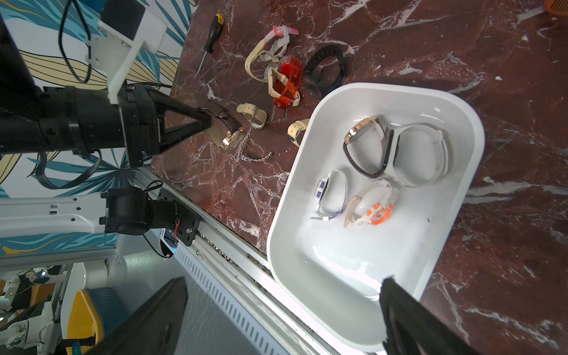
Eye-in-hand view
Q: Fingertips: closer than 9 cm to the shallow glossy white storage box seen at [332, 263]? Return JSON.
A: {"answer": false}
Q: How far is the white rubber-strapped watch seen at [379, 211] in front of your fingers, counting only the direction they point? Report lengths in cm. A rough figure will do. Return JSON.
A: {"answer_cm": 12}
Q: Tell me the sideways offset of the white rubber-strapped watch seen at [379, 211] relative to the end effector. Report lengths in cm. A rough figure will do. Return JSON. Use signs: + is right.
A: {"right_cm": 11}
